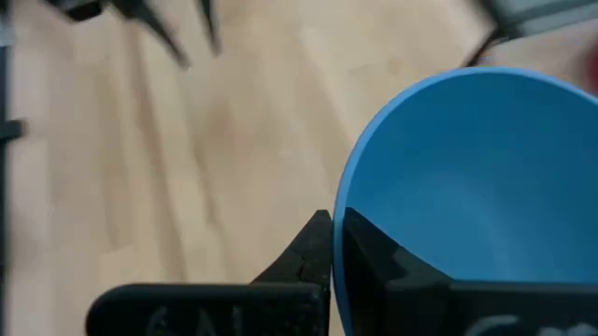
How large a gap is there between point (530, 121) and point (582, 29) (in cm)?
22.9

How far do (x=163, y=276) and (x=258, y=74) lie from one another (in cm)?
28.5

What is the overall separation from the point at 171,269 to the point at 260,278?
313 millimetres

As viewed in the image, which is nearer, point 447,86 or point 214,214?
point 447,86

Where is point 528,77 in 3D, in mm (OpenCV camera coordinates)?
(95, -38, 124)

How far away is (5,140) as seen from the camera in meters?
0.381

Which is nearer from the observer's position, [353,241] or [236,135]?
[353,241]

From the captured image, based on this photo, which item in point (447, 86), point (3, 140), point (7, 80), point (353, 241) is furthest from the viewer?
point (7, 80)

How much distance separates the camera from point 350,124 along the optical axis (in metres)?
0.400

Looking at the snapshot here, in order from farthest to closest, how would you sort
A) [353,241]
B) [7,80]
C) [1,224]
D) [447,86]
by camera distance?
[7,80], [1,224], [447,86], [353,241]

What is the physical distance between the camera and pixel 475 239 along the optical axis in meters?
0.148

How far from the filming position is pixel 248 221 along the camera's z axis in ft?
1.150

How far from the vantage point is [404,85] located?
42.5 cm

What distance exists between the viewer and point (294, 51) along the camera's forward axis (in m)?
0.443

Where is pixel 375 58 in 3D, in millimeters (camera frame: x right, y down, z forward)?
(111, -162, 441)

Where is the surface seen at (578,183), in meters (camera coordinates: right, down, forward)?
(0.127, 0.007, 0.136)

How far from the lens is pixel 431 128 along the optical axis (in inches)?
5.39

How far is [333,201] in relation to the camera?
0.362m

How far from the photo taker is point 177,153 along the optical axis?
38.1 cm

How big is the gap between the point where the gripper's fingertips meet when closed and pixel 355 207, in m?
0.025

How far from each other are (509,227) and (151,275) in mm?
331

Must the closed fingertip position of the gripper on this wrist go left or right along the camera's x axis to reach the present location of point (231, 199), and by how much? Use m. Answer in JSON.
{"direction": "left", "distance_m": 0.092}

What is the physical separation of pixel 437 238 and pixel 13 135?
494mm

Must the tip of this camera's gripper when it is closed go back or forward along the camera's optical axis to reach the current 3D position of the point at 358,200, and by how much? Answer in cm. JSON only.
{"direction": "forward", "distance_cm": 2.3}

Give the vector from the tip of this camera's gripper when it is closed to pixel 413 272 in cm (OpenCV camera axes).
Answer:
(1.3, 0.3, -4.7)

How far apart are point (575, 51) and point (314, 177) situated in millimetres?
273
